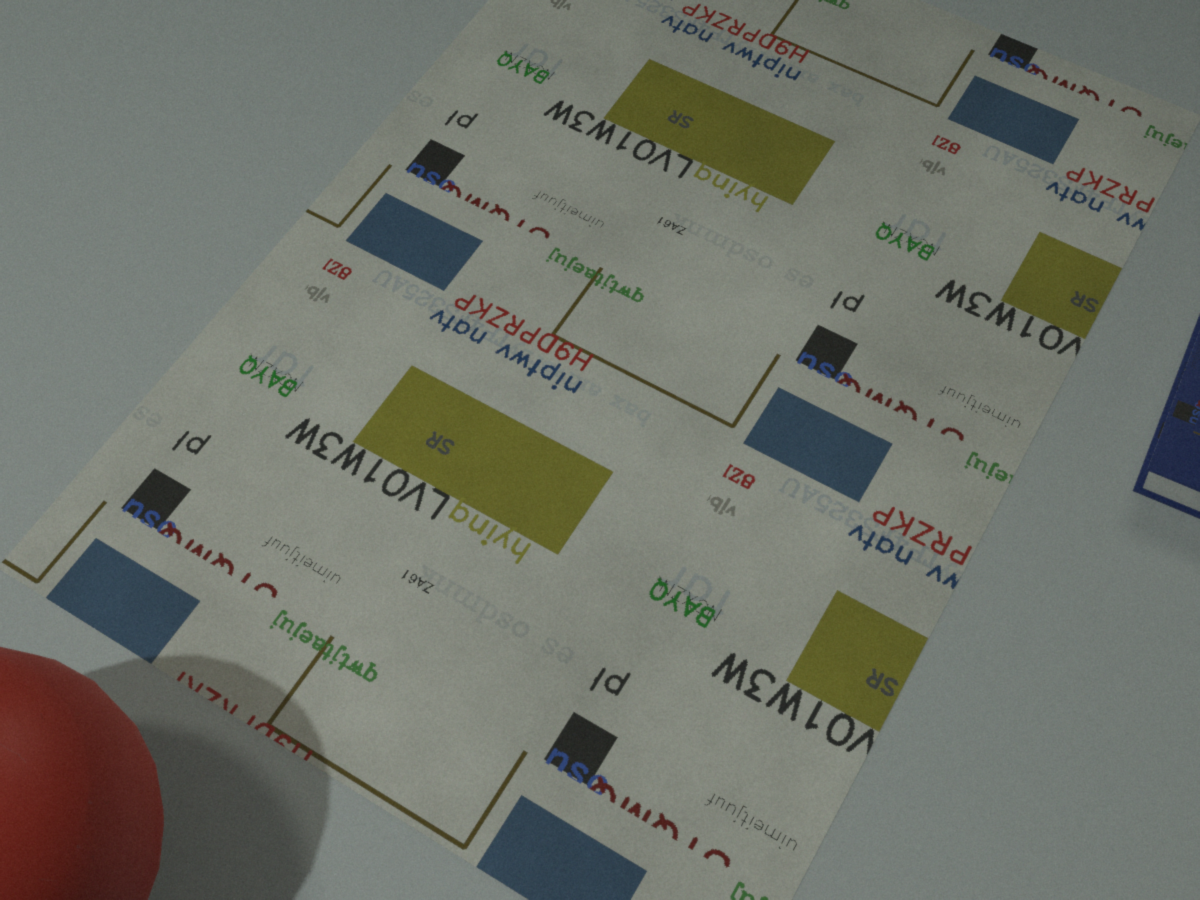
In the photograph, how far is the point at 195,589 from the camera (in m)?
0.364

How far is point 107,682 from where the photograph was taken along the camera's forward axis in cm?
35.3

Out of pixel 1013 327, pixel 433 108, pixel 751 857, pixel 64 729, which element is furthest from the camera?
pixel 433 108

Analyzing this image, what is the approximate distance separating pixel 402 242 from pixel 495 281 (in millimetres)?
30

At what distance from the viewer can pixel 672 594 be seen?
1.188 feet

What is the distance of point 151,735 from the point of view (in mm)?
346

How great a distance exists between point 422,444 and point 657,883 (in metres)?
0.128

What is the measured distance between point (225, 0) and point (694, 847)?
0.301 m

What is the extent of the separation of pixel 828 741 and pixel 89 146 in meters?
0.275

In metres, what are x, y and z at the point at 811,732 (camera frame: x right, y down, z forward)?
(0.050, 0.067, 0.345)

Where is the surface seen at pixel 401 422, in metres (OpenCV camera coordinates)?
(-0.053, -0.007, 0.386)

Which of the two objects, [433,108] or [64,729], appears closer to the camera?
[64,729]

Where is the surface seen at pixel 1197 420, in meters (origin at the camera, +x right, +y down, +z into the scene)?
(0.153, -0.008, 0.371)

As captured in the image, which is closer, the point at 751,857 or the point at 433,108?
the point at 751,857

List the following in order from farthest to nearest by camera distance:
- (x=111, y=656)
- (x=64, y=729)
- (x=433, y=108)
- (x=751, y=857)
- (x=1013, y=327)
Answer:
(x=433, y=108)
(x=1013, y=327)
(x=111, y=656)
(x=751, y=857)
(x=64, y=729)

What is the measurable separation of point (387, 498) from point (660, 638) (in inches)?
3.14

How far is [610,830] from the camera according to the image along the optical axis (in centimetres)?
33.4

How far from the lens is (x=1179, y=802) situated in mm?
337

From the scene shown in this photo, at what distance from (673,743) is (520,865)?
46mm

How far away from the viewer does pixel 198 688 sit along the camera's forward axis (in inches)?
13.84

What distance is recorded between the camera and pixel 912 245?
1.354 feet

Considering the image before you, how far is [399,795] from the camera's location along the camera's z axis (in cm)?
33.9
